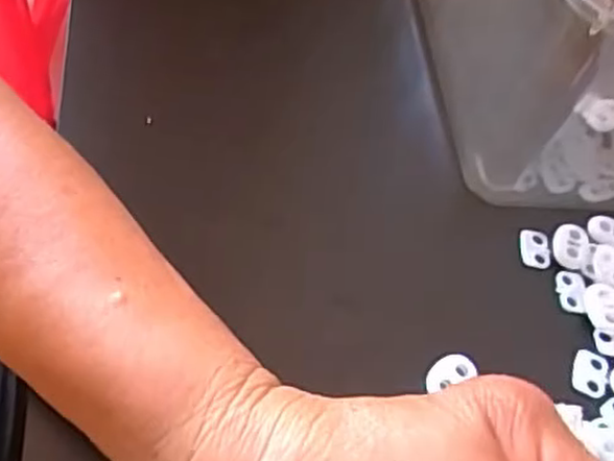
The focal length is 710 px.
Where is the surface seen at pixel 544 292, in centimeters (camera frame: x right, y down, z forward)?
(10.4, 2.5, 35.0)

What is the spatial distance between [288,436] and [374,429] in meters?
0.023

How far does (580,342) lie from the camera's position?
0.337 meters

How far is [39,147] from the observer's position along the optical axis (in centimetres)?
25.5

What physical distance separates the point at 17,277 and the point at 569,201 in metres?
0.258

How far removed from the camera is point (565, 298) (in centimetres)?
34.6

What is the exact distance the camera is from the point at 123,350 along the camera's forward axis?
0.218 meters

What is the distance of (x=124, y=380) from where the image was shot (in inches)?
8.51

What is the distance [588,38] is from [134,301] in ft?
0.562

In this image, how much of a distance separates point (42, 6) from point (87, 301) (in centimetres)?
92.2

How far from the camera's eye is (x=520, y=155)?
0.332 m

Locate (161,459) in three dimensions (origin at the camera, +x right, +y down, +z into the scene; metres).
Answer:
(-0.044, 0.065, 0.215)

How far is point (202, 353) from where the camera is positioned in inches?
8.65

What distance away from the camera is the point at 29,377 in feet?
0.807

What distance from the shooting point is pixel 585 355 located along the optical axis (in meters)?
0.333

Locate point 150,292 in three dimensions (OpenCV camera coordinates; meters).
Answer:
(-0.052, 0.020, 0.232)

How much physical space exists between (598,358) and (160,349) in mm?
201
